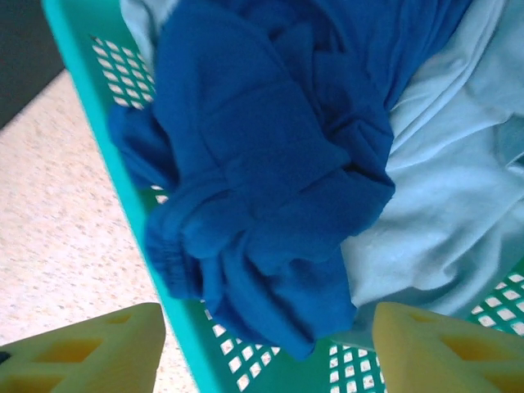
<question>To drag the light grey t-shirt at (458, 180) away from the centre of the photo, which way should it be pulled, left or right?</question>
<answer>right</answer>
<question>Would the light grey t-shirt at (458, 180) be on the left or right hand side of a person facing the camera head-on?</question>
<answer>left</answer>
